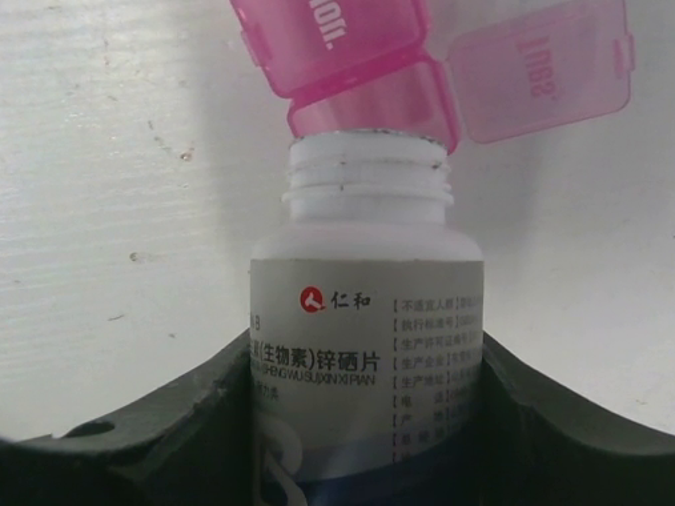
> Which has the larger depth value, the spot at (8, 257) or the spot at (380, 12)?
The spot at (8, 257).
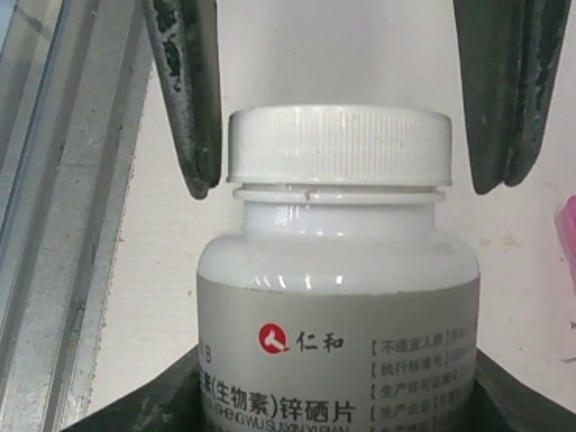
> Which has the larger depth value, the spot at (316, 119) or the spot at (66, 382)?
The spot at (66, 382).
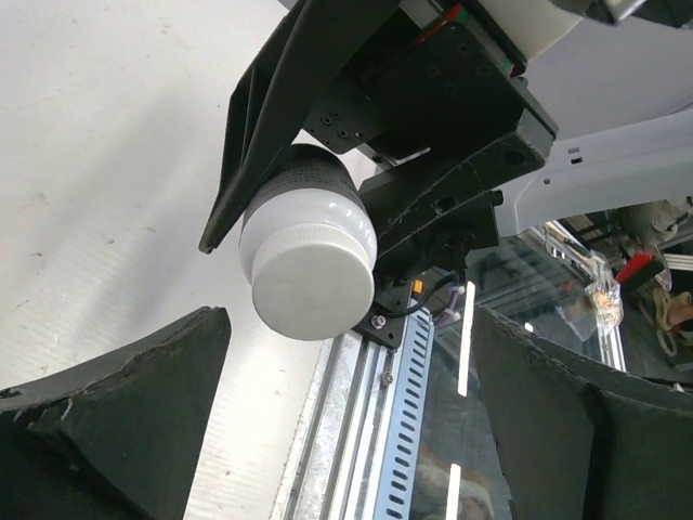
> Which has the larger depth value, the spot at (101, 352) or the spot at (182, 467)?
The spot at (101, 352).
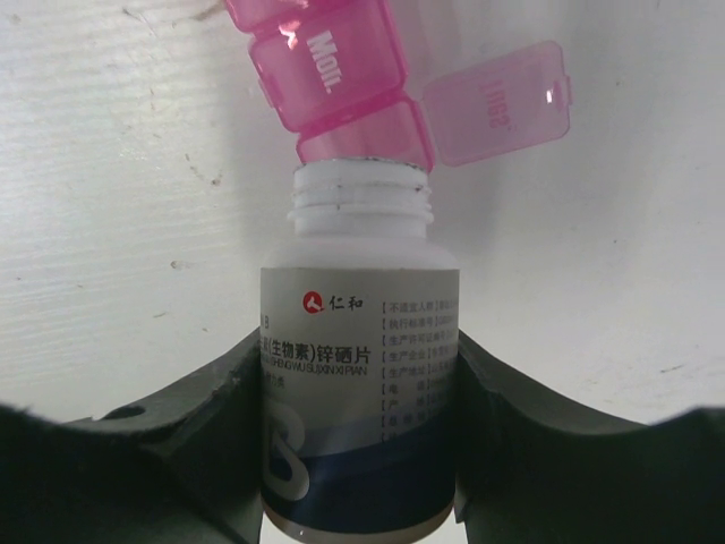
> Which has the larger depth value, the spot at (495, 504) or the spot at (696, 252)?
The spot at (696, 252).
